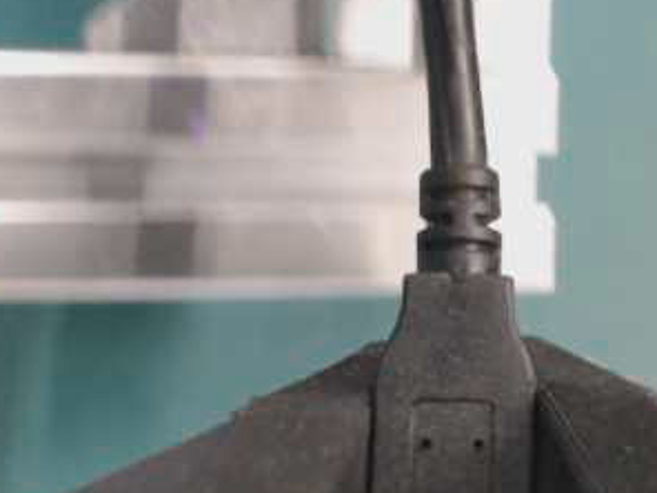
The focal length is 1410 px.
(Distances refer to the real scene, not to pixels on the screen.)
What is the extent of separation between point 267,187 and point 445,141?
0.06 meters

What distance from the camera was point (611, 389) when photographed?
11.7 centimetres

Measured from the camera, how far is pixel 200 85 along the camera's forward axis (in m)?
0.18

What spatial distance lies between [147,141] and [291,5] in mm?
26

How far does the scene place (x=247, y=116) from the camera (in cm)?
18.0

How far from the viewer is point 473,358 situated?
120 millimetres

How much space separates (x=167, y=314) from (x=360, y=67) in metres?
0.05

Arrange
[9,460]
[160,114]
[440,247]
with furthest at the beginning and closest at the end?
[9,460], [160,114], [440,247]

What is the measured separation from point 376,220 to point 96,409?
0.05m

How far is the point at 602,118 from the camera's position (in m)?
0.22

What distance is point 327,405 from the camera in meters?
0.12

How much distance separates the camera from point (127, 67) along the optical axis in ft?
0.58

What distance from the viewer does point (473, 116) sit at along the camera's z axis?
0.429 feet

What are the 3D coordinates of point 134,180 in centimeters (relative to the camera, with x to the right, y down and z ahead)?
(-2.4, -0.8, 17.9)

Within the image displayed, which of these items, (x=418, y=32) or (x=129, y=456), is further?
(x=129, y=456)

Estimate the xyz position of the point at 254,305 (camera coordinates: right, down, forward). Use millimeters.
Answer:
(-11, 9, 211)

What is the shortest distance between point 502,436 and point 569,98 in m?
0.11

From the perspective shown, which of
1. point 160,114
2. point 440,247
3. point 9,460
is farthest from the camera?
point 9,460

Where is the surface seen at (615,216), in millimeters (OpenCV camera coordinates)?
(45, -5, 219)

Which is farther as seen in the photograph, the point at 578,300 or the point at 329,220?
the point at 578,300

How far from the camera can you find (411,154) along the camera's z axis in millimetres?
185

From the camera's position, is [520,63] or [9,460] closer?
[520,63]
